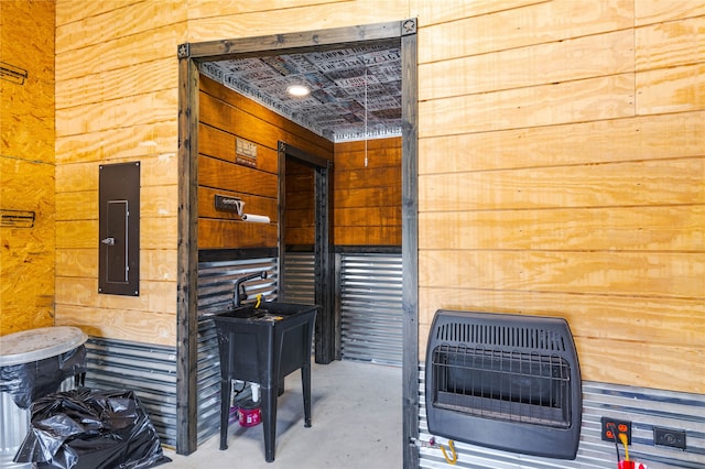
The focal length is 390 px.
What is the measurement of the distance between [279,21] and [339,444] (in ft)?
8.20

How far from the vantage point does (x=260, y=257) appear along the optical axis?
9.81ft

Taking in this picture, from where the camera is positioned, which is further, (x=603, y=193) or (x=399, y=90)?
(x=399, y=90)

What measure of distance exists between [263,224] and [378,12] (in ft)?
5.71

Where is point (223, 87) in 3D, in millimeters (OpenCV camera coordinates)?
(-878, -998, 2643)

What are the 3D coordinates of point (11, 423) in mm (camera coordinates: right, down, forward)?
(-1760, 975, 2010)

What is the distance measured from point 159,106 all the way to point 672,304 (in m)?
2.70

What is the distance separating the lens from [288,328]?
7.79ft

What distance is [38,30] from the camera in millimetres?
2525

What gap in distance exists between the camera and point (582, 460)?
153 cm

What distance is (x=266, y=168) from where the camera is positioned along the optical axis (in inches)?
123

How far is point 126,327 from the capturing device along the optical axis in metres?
2.41

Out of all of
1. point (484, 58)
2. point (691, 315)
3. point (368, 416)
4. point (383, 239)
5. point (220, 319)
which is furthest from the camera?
point (383, 239)

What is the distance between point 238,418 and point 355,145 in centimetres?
289

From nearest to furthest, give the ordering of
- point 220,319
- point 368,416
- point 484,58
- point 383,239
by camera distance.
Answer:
point 484,58
point 220,319
point 368,416
point 383,239

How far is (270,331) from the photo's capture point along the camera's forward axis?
2.23 meters

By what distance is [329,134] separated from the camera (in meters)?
4.27

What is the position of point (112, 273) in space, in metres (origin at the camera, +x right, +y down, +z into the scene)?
(-1.49, 0.24, 2.43)

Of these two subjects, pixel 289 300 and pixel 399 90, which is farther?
pixel 289 300

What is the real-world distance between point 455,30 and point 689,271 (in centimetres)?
134

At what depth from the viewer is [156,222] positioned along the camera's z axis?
7.63ft

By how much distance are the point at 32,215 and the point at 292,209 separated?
243 cm

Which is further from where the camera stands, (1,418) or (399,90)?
(399,90)
